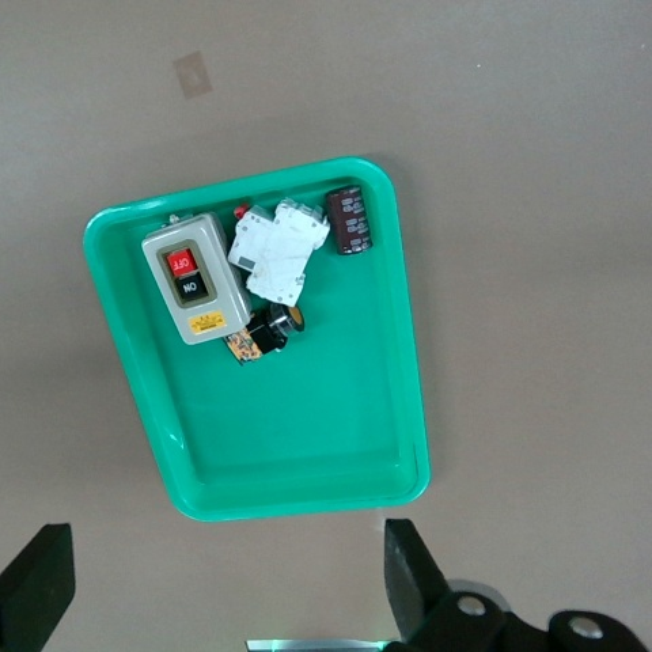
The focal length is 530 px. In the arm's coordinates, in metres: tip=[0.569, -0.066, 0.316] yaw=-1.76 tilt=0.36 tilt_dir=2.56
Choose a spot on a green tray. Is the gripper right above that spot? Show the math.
Green tray: pixel (307, 428)
Going straight down, the gripper lands at: (300, 264)
Gap right in the picture ≈ 0.007 m
Gap up in the picture ≈ -0.178 m
Picture right, in the arm's axes = (cos(yaw), sin(yaw)) = (cos(-1.76), sin(-1.76)) = (-0.188, -0.982)
Picture up, in the arm's axes = (-sin(yaw), cos(yaw)) = (0.982, -0.188)
Move = gap right · picture right + gap up · picture up = 0.007 · (-0.188, -0.982) + (-0.178) · (0.982, -0.188) = (-0.176, 0.027) m
Goal = tip + move = (0.569, -0.066) + (-0.176, 0.027) = (0.393, -0.039) m
Length of the move = √((-0.176)² + 0.027²) = 0.178 m
Lined up (within 0.02 m)? 0.178 ≥ 0.02, so no
